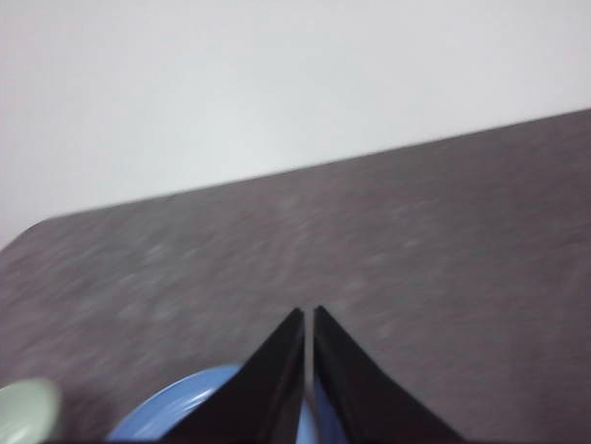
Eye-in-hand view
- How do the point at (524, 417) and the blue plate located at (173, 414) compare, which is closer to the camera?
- The point at (524, 417)
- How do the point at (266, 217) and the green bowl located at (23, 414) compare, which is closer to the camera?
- The green bowl located at (23, 414)
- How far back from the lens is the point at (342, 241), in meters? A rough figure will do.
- Around 0.57 m
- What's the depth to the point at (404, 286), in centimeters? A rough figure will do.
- Around 47 cm
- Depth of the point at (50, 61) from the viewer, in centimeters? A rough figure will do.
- Around 78 cm
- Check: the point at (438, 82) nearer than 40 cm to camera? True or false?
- False
